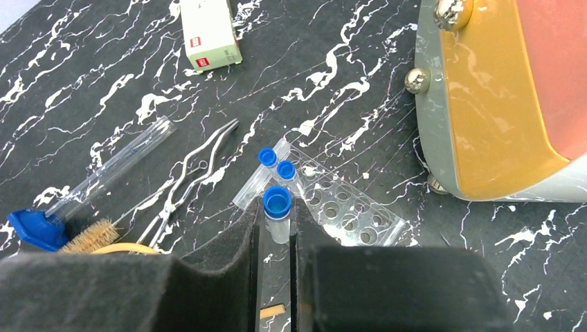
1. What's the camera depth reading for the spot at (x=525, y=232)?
10.5 in.
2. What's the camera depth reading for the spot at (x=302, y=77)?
13.3 in.
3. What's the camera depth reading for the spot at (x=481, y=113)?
6.6 in.
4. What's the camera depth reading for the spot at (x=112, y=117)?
13.7 in.
